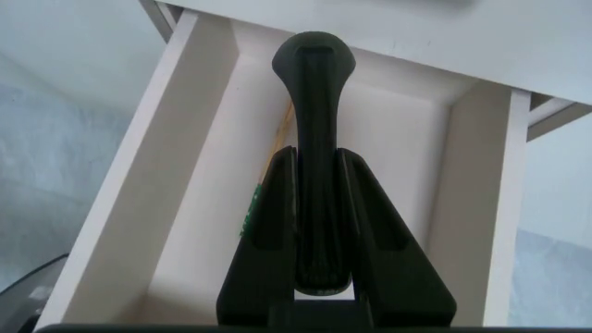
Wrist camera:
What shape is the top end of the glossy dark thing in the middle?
Rounded and bulbous
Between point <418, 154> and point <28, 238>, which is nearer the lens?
Point <418, 154>
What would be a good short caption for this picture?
Black gripper above an open drawer
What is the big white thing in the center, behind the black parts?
An open drawer
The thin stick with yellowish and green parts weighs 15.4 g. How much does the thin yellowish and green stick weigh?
The thin stick weighs 15.4 g.
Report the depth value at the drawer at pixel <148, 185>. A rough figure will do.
0.34 metres
